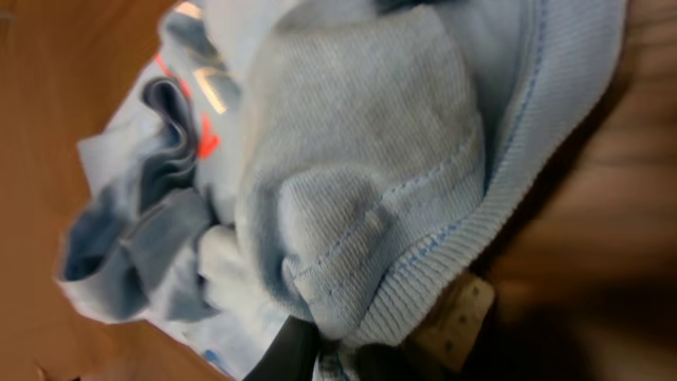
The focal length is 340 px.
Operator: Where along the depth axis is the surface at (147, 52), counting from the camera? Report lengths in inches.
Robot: about 9.8 in
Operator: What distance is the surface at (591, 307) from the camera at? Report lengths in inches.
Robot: about 3.4 in
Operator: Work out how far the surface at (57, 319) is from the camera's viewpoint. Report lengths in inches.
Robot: about 32.6 in
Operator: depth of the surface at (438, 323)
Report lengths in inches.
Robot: about 3.9 in
